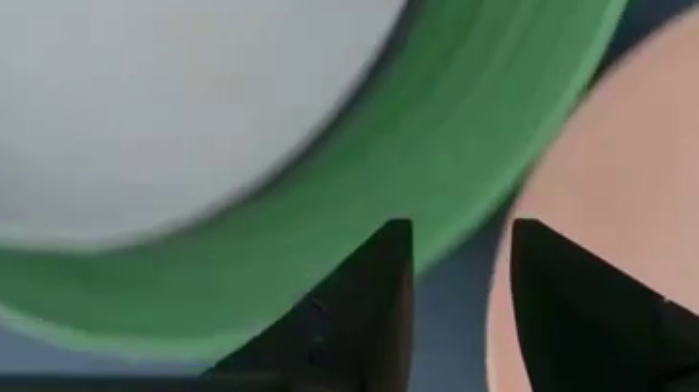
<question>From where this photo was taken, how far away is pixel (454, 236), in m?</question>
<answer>roughly 0.135 m</answer>
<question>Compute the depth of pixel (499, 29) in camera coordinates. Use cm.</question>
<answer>roughly 14.7 cm</answer>
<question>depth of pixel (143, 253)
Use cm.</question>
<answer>roughly 18.2 cm</answer>
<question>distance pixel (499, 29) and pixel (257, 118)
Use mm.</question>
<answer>roughly 65 mm</answer>
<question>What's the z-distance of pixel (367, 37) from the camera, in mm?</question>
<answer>roughly 147 mm</answer>
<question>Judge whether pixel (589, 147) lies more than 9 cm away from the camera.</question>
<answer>yes</answer>
